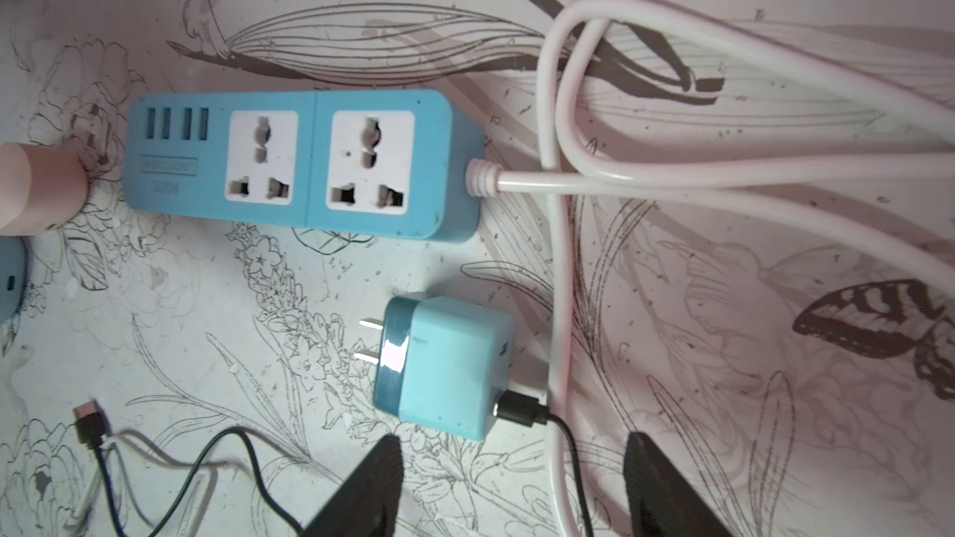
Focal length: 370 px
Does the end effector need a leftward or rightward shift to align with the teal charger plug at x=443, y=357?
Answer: Left.
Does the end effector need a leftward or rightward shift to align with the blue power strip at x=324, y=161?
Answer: Left.
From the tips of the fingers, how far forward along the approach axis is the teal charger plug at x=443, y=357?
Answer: Approx. 3.6 centimeters.
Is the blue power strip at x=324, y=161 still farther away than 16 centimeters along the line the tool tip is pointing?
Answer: No.
